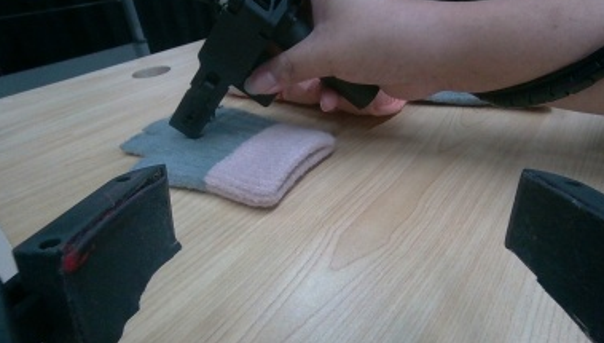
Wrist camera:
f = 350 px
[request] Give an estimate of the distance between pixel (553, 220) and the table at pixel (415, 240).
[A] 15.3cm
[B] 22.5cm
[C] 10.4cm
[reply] C
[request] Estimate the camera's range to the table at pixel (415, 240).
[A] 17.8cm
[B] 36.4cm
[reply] A
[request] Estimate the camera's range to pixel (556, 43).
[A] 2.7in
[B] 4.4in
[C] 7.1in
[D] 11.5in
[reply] C
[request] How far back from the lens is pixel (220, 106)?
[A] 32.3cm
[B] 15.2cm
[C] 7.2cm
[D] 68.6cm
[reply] A
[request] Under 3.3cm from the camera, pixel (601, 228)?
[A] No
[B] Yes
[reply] A
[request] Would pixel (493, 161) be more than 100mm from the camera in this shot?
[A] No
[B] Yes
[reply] B
